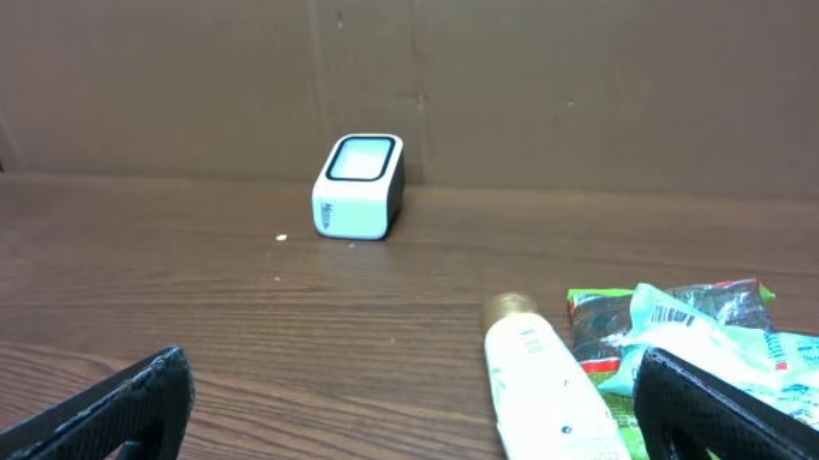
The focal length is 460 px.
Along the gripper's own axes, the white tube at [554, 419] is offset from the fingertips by 3.1 inches to the right, 5.7 inches down and 4.3 inches forward.
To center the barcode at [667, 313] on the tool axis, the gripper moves 6.1 inches to the right and 4.2 inches down.
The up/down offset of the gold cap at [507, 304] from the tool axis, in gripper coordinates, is 5.4 inches down.
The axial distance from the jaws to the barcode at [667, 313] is 6.1 inches.
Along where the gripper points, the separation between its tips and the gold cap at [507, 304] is 8.1 inches.
